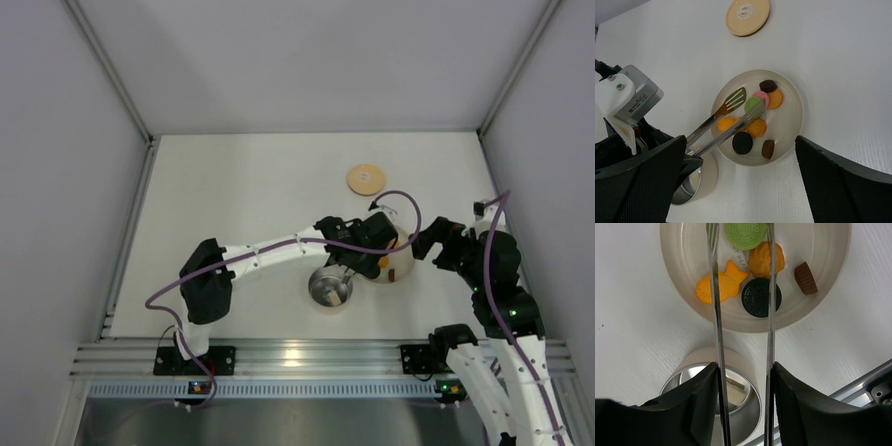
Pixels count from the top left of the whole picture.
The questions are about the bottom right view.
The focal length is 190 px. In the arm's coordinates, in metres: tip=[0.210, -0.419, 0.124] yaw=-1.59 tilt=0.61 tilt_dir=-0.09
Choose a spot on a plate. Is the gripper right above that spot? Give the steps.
Plate: at (682, 252)
Going straight down, the gripper lands at: (741, 335)
Gap right in the picture: about -0.066 m
Gap up in the picture: about 0.099 m
Picture right, in the arm's axes = (cos(yaw), sin(yaw)) = (cos(-1.59), sin(-1.59)) = (-0.019, -1.000)
Picture up, in the arm's axes = (-sin(yaw), cos(yaw)) = (1.000, -0.019)
Move = gap right * picture right + gap up * picture up = -0.066 * (-0.019, -1.000) + 0.099 * (1.000, -0.019) = (0.100, 0.064) m
Target = tip + move = (0.210, -0.419) + (0.100, 0.064) = (0.310, -0.355) m
Length of the move = sqrt(0.100^2 + 0.064^2) = 0.119 m
Lined up (within 0.02 m)? 0.119 >= 0.02, so no
